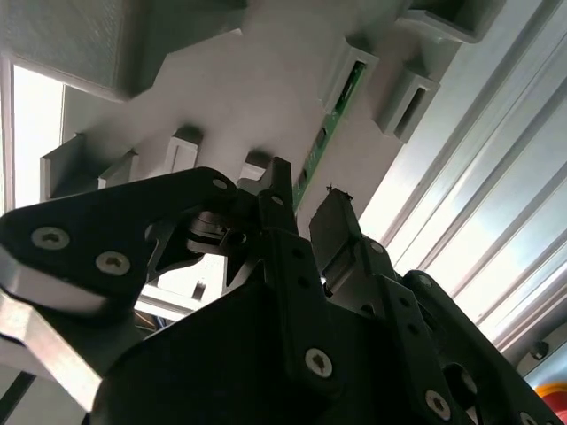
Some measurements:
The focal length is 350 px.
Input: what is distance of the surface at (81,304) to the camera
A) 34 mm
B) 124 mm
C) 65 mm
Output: C) 65 mm
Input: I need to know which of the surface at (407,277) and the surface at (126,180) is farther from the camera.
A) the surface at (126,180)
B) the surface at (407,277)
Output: A) the surface at (126,180)
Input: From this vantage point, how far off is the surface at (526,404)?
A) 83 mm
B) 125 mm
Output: A) 83 mm
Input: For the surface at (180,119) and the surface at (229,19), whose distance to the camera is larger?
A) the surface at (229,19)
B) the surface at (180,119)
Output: B) the surface at (180,119)
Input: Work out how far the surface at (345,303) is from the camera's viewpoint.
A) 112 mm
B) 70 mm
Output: A) 112 mm
